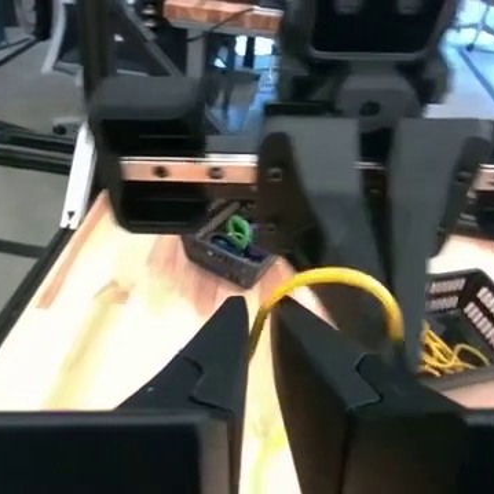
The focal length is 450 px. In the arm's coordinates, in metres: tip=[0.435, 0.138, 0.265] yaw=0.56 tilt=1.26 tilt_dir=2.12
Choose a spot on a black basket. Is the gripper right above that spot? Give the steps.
Black basket: at (479, 318)
Going straight down, the gripper lands: below the picture
Error right in the picture ~ 0.260 m
Error up in the picture ~ 0.242 m
Picture right, in the arm's axes = (cos(yaw), sin(yaw)) = (cos(0.56), sin(0.56)) = (0.847, 0.531)
Picture up, in the arm's axes = (-sin(yaw), cos(yaw)) = (-0.531, 0.847)
Move = error right * picture right + error up * picture up = 0.260 * (0.847, 0.531) + 0.242 * (-0.531, 0.847) = (0.092, 0.343) m
Target = tip + move = (0.435, 0.138) + (0.092, 0.343) = (0.527, 0.481) m
Distance to move = sqrt(0.092**2 + 0.343**2) = 0.355 m
Lined up (within 0.02 m)? 0.355 >= 0.02, so no
